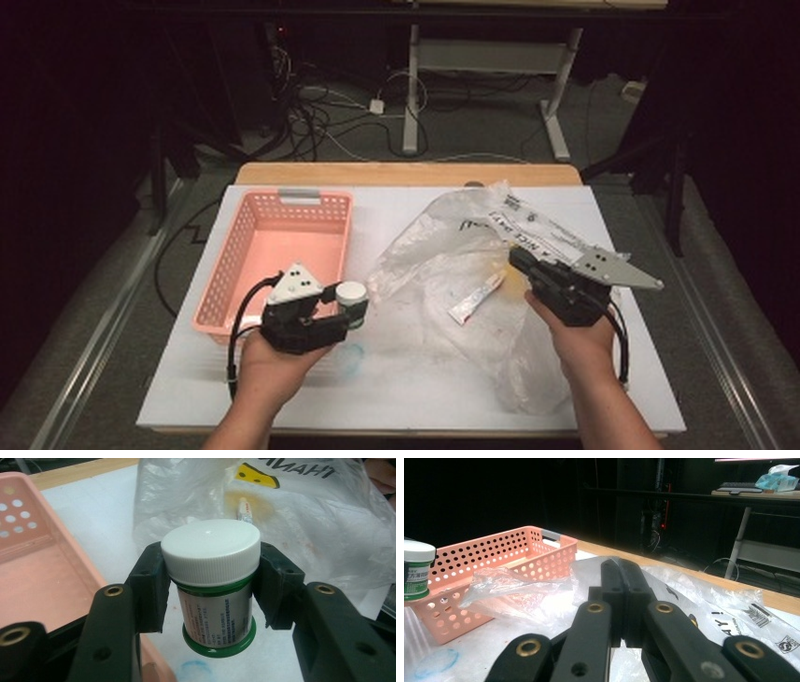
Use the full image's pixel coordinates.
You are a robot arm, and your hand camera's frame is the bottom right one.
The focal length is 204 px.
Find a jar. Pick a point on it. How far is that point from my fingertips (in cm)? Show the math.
Where the fingertips would meet: at (617, 581), depth ≈ 11.2 cm
Jar: at (417, 574), depth ≈ 20.7 cm
Ahead = object depth - fingertip depth = 20.7 - 11.2 = 9.5 cm
Right of the fingertips ≈ -19.8 cm
Down from the fingertips ≈ -0.2 cm
Straight-line distance = √(ahead² + right² + down²) = √(9.5² + (-19.8)² + (-0.2)²) = 22.0 cm
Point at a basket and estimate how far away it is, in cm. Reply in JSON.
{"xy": [497, 553], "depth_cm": 50.7}
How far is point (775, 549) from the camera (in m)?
1.327
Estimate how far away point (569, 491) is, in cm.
147.4
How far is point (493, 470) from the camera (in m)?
1.084
